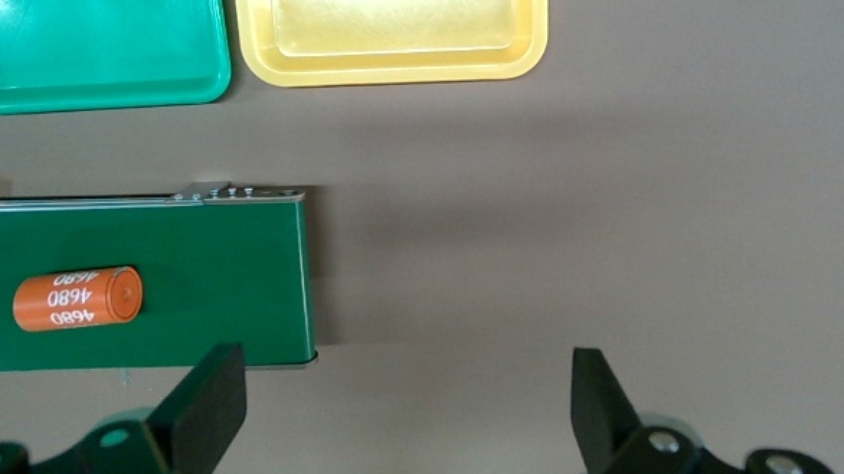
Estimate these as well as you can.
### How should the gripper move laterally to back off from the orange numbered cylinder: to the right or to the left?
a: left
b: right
b

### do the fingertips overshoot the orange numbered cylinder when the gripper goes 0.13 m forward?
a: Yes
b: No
b

